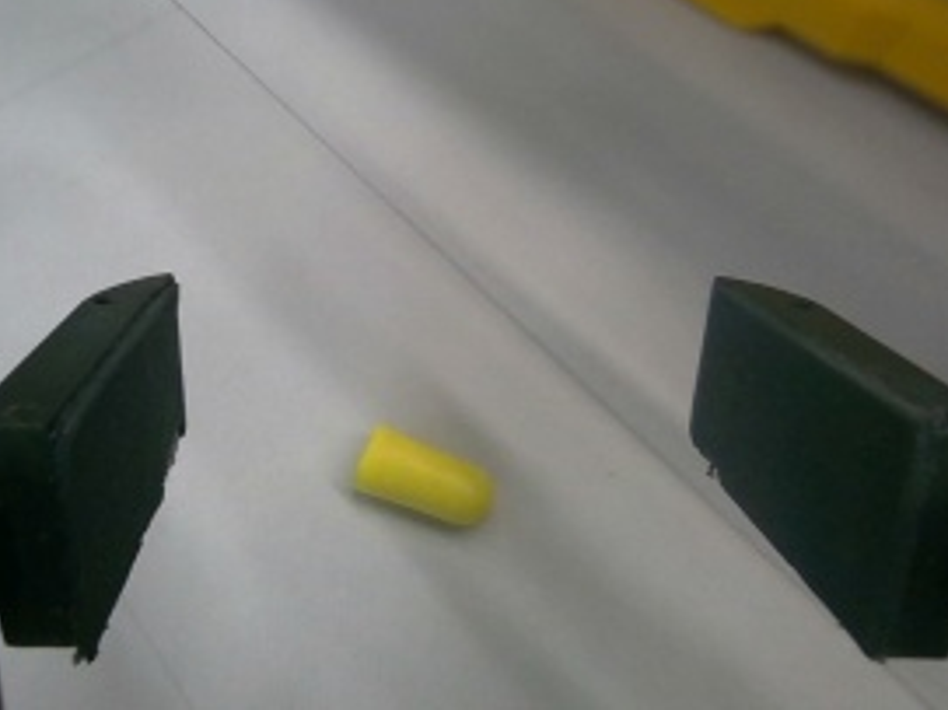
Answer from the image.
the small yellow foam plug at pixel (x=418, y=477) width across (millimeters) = 12
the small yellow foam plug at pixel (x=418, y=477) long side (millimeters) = 24
